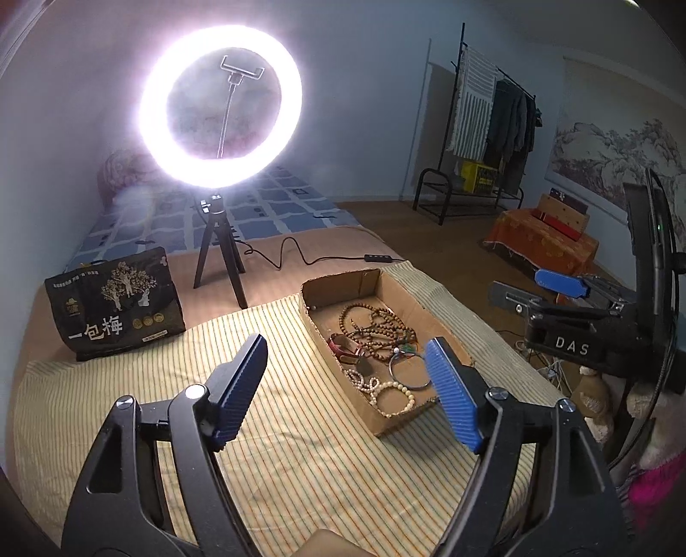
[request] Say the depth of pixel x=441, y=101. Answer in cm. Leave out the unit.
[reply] 187.9
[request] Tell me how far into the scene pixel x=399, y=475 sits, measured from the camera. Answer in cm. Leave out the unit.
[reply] 23.6
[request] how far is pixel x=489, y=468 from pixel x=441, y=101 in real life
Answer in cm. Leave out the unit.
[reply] 254.2
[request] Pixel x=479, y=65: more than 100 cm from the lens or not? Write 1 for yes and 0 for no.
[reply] 1
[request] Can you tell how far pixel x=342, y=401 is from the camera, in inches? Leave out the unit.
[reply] 12.6
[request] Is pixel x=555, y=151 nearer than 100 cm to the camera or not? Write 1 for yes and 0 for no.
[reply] 0
